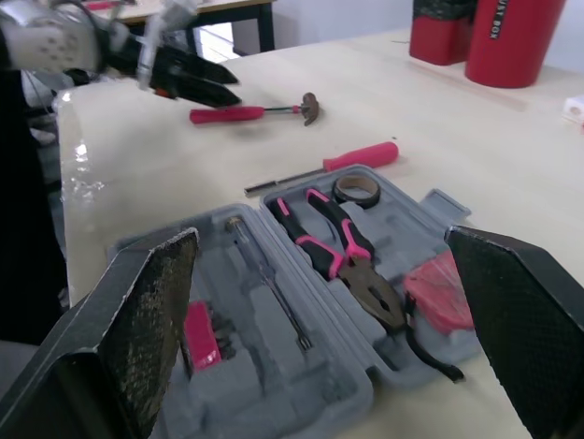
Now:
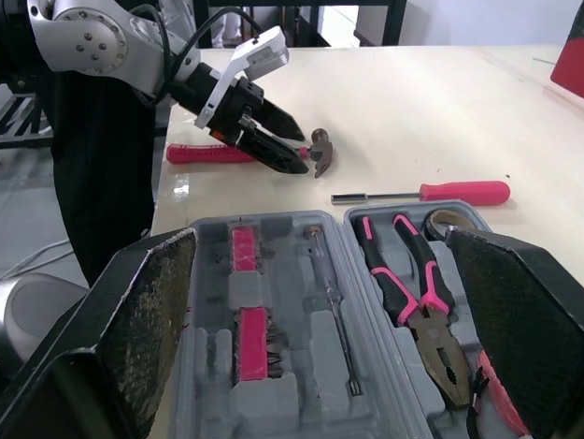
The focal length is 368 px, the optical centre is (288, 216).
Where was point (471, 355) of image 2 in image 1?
[398, 286]
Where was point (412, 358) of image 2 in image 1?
[349, 303]
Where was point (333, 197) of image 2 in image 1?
[246, 191]
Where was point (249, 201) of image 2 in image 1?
[165, 214]
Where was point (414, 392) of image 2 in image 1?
[357, 329]
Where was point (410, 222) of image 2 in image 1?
[320, 193]
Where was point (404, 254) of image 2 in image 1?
[321, 220]
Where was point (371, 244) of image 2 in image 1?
[290, 220]
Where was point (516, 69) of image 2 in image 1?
[380, 52]
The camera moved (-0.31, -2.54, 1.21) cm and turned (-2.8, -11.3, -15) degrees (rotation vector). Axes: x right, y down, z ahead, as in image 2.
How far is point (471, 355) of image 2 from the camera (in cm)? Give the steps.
Match in image 1: (398, 286)
Lens distortion: small
With the camera's turn undone = (398, 286) rotated by (2.8, 11.3, 15) degrees = (459, 310)
Disparity in y = 310 - 355 = -45 px
Pixels from centre = 310 - 216 = 94 px
Depth = (focal length × move down - pixels from centre × move ahead) / disparity = (368 × (-2.54) - 94 × 1.21) / (-45) = (-934.72 - 113.74) / (-45) = -1048.46 / (-45) = 23.3 cm
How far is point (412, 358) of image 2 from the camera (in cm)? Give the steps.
Match in image 1: (349, 303)
Lens distortion: small
With the camera's turn undone = (349, 303) rotated by (2.8, 11.3, 15) degrees = (401, 311)
Disparity in y = 311 - 358 = -47 px
Pixels from centre = 311 - 216 = 95 px
Depth = (focal length × move down - pixels from centre × move ahead) / disparity = (368 × (-2.54) - 95 × 1.21) / (-47) = (-934.72 - 114.95) / (-47) = -1049.67 / (-47) = 22.3 cm
